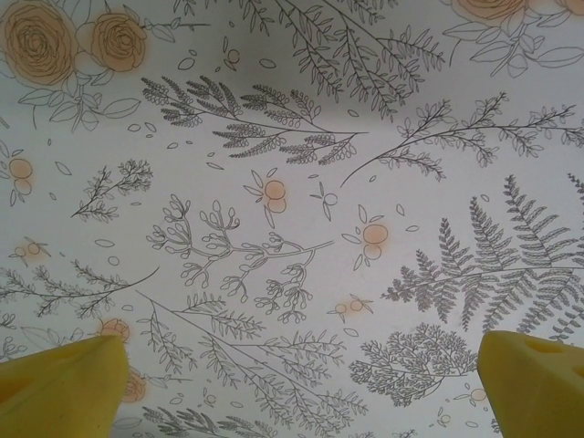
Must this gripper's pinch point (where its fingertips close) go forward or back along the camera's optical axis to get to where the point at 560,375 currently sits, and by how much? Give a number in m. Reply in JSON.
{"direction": "back", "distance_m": 0.028}

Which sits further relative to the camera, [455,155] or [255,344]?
[255,344]

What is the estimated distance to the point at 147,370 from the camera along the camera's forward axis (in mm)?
223

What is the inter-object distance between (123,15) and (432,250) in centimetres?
19.3

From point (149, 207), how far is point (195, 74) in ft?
0.243

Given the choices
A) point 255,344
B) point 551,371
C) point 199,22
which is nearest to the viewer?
point 551,371

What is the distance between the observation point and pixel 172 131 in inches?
7.12

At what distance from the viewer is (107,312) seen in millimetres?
213

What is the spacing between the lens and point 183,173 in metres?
0.186

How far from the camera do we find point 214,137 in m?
0.180

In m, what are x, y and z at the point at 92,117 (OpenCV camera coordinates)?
(-0.104, -0.053, 0.181)

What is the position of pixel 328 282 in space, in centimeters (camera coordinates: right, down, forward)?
(1.9, 3.5, 19.8)

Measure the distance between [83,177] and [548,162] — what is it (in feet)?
0.788

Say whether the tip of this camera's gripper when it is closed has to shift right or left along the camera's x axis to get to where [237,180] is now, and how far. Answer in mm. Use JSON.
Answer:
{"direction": "left", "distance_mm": 32}

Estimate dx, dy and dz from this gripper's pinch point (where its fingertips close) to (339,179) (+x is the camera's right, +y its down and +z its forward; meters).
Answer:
(0.021, -0.055, 0.088)

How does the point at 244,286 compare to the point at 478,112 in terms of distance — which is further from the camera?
the point at 244,286

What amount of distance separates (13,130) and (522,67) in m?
0.256

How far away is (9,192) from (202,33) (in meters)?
0.139

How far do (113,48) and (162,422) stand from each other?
226mm

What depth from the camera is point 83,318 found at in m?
0.215

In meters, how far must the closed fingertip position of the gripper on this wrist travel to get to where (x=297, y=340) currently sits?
0.122

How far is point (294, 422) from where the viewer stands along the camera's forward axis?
22.7cm

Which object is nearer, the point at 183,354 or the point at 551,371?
the point at 551,371

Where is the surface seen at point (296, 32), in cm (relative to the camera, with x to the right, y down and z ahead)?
(0.0, -8.7, 16.4)

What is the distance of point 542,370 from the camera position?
0.228 ft

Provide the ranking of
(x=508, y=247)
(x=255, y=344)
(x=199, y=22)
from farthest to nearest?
(x=255, y=344), (x=508, y=247), (x=199, y=22)

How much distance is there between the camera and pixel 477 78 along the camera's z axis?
16.5 centimetres
